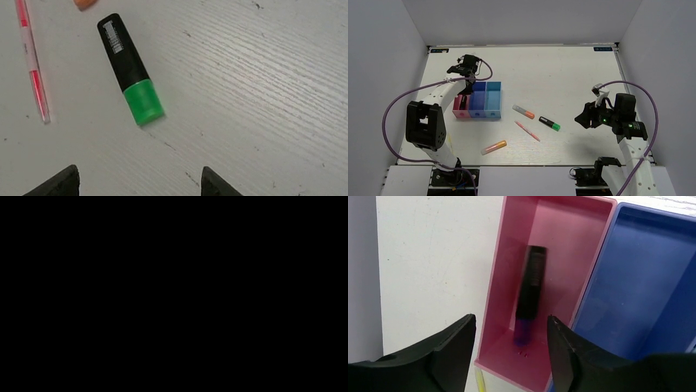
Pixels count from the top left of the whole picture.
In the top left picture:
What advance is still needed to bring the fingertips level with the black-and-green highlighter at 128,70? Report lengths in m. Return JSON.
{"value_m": 0.15}

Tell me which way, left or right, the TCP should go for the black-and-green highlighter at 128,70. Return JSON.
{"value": "left"}

